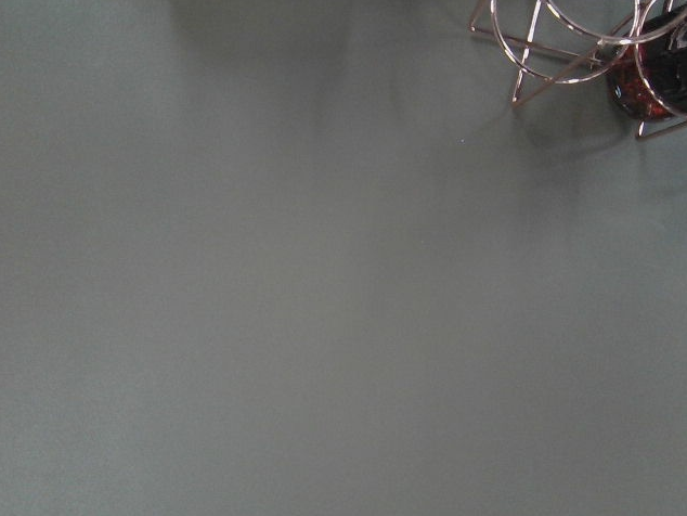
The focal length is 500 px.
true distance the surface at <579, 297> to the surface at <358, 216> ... 6.6 inches
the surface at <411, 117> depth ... 14.0 inches
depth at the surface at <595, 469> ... 14.2 inches
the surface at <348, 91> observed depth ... 13.9 inches
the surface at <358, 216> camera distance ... 14.0 inches
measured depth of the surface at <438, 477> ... 14.2 inches
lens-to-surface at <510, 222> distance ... 14.1 inches
